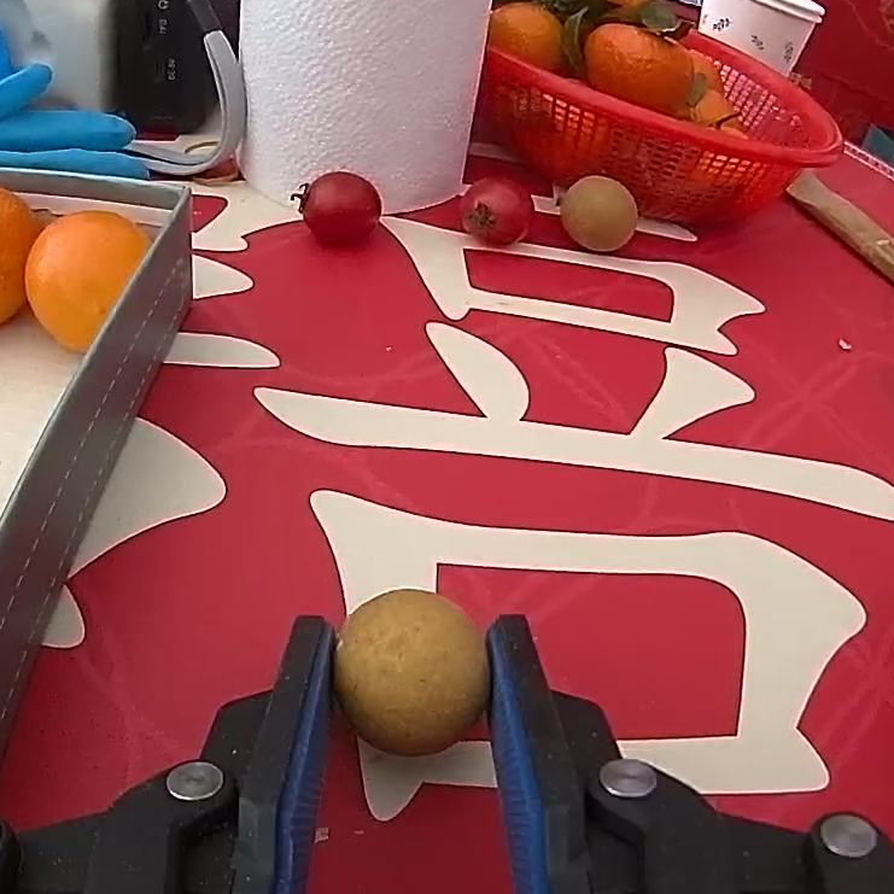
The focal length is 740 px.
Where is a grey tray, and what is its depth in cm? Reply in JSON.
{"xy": [88, 414], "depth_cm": 13.0}
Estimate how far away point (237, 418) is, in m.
0.17
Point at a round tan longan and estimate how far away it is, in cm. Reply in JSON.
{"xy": [410, 687], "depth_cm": 10.6}
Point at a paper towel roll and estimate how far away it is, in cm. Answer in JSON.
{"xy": [357, 39], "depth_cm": 18.5}
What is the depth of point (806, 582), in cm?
15.8
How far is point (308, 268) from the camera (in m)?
0.21
